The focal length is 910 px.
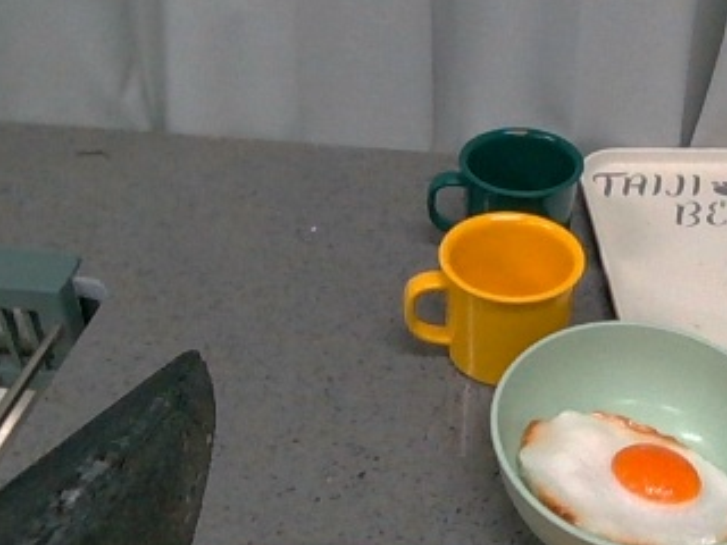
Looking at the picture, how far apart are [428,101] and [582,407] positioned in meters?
0.31

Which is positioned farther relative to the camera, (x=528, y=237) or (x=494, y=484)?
(x=528, y=237)

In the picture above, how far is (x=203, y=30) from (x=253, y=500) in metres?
0.38

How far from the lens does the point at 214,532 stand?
1.427ft

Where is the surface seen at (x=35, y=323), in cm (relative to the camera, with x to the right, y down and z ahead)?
(-20.2, 3.1, 60.4)

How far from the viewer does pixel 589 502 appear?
1.289 feet

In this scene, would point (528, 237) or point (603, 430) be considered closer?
point (603, 430)

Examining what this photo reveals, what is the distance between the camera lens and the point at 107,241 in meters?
0.63

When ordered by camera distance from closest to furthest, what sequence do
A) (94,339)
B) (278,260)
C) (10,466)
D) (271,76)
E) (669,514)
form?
1. (669,514)
2. (10,466)
3. (94,339)
4. (278,260)
5. (271,76)

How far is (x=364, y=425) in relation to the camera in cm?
48.1

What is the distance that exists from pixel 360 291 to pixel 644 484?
0.749 feet

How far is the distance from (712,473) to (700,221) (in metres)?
0.25

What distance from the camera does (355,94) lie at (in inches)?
27.17

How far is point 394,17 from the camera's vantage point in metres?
0.65

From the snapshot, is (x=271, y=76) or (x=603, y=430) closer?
(x=603, y=430)

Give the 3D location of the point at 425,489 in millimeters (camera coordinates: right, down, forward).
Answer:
(31, 105, 445)

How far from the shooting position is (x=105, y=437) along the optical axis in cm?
8.7

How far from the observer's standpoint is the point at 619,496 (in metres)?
0.40

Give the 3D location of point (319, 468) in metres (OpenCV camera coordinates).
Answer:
(-0.020, 0.096, 0.461)

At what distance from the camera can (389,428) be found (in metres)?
0.48

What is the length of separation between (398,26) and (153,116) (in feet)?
0.73

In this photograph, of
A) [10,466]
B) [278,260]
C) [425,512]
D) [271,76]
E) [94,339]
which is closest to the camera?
[425,512]
